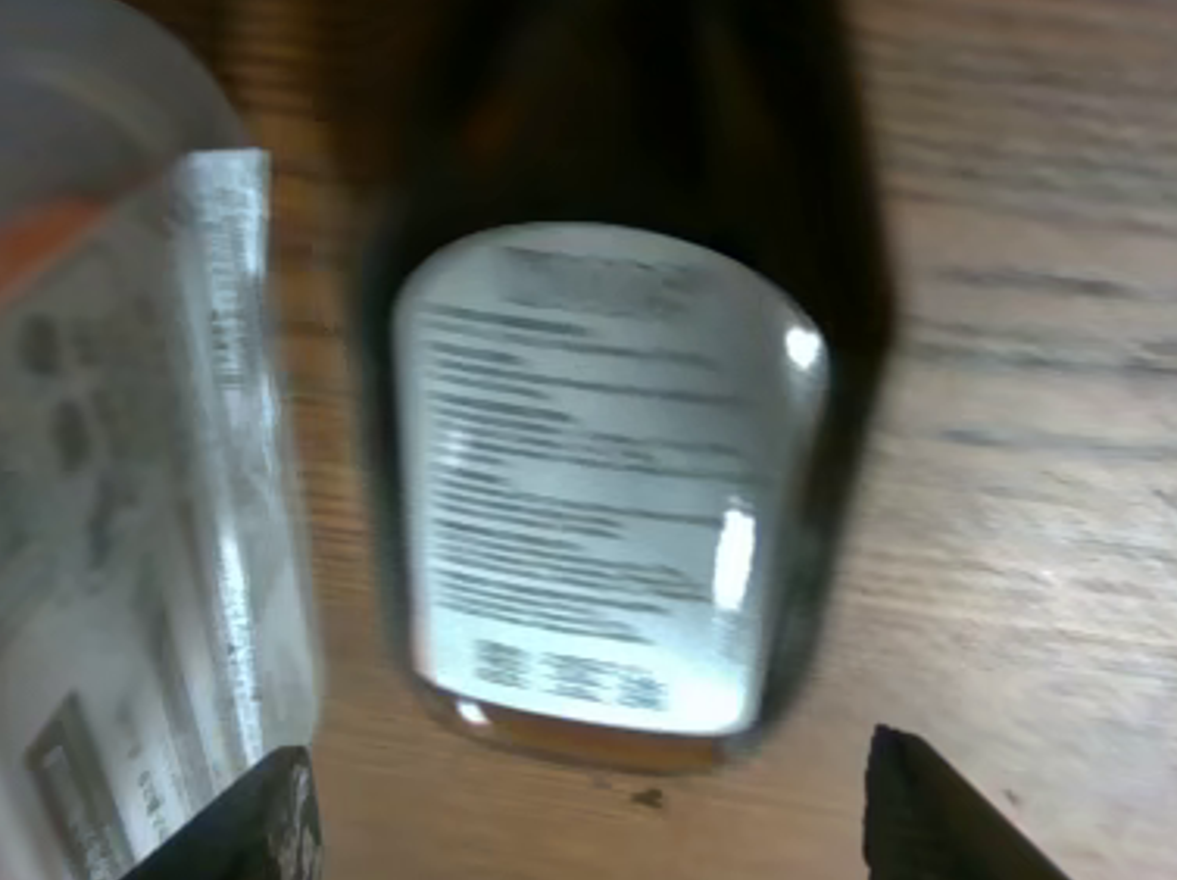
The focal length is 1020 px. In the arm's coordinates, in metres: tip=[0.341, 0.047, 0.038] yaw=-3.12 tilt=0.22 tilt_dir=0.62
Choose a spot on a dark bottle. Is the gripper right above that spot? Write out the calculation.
Dark bottle: at (629, 304)
Going straight down, the gripper lands at: (575, 697)
Gap right in the picture ≈ 0.004 m
Gap up in the picture ≈ 0.045 m
Picture right, in the arm's axes = (cos(yaw), sin(yaw)) = (cos(-3.12), sin(-3.12)) = (-1.000, -0.022)
Picture up, in the arm's axes = (-sin(yaw), cos(yaw)) = (0.022, -1.000)
Move = gap right × picture right + gap up × picture up = 0.004 × (-1.000, -0.022) + 0.045 × (0.022, -1.000) = (-0.003, -0.045) m
Target = tip + move = (0.341, 0.047) + (-0.003, -0.045) = (0.338, 0.002) m
Distance to move = √((-0.003)² + (-0.045)²) = 0.045 m
Lined up (within 0.02 m)? 0.045 ≥ 0.02, so no
